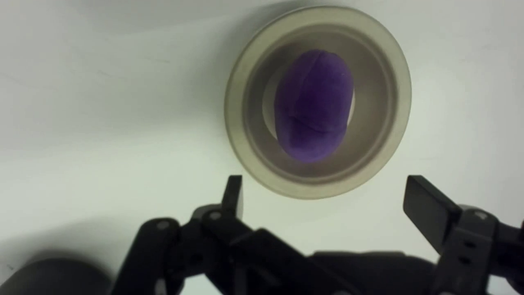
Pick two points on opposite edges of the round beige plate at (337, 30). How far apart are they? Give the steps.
Physical size ≈ 16.0 cm
Edge pixels: (225, 102), (410, 102)
Apparent size = 410 − 225 = 185 px
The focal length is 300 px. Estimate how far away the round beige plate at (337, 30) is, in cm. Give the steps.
Distance = focal length × physical size ÷ apparent size = 300 × 16.0 ÷ 185 = 25.9 cm
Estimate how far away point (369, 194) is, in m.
0.319
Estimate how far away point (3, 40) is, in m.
0.227
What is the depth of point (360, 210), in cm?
32.3
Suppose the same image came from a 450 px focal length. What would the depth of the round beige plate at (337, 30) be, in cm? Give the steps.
Distance = focal length × physical size ÷ apparent size = 450 × 16.0 ÷ 185 = 38.9 cm
